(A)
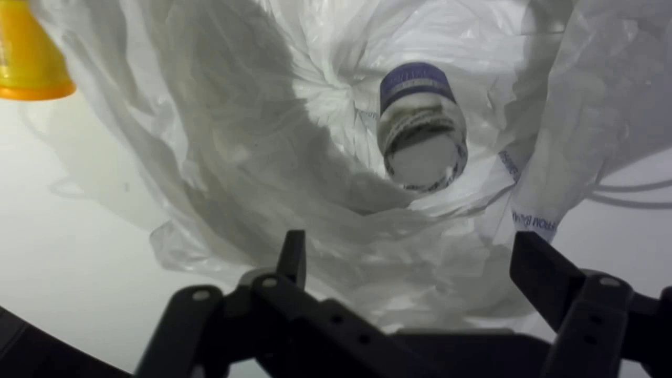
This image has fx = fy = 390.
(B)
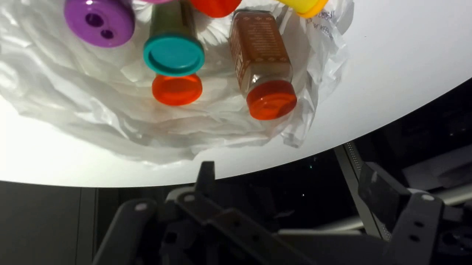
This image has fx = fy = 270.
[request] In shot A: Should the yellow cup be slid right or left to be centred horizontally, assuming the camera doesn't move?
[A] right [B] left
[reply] [A]
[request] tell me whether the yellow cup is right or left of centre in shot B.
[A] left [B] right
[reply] [B]
